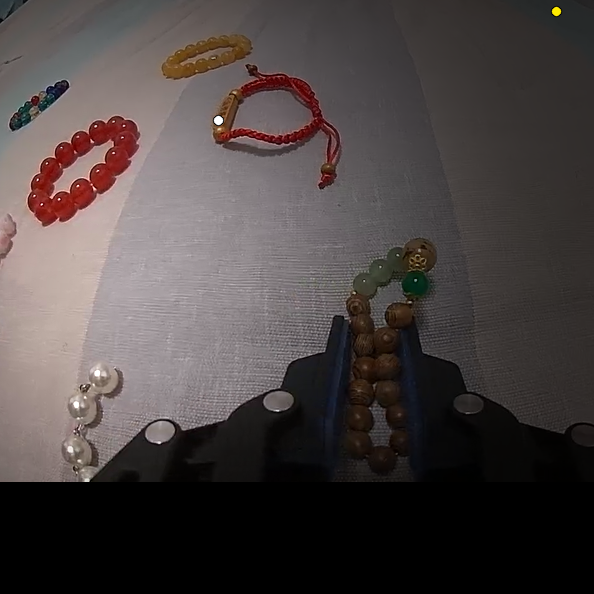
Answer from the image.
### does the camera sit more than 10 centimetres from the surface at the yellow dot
Yes

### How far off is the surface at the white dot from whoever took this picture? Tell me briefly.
About 19.6 centimetres from the camera.

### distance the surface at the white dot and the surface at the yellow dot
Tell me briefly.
Straight line: 41.4 centimetres.

